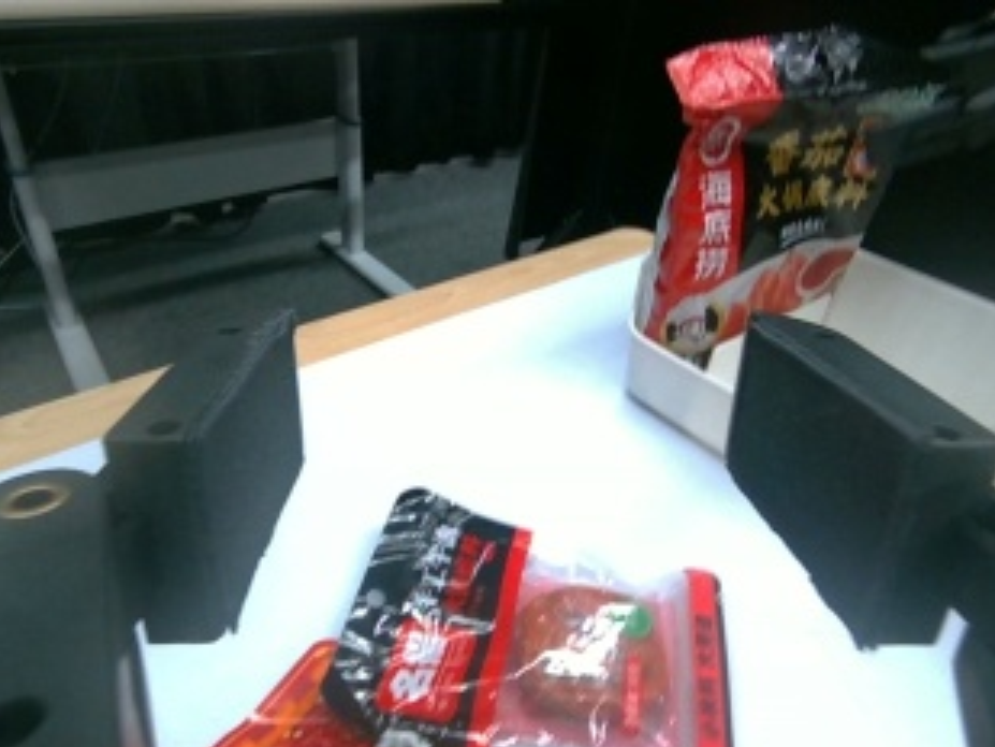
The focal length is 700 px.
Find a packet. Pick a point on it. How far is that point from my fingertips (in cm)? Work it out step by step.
Where the fingertips would meet: at (503, 357), depth ≈ 10.8 cm
Packet: at (410, 684), depth ≈ 26.8 cm
Forward = object depth - fingertip depth = 26.8 - 10.8 = 16.0 cm
Right of the fingertips ≈ -2.9 cm
Down from the fingertips ≈ 11.9 cm
Distance = sqrt(forward^2 + right^2 + down^2) = sqrt(16.0^2 + (-2.9)^2 + 11.9^2) = 20.1 cm
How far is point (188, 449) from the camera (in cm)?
7.2
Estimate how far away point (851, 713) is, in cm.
28.5
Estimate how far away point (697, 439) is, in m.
0.420
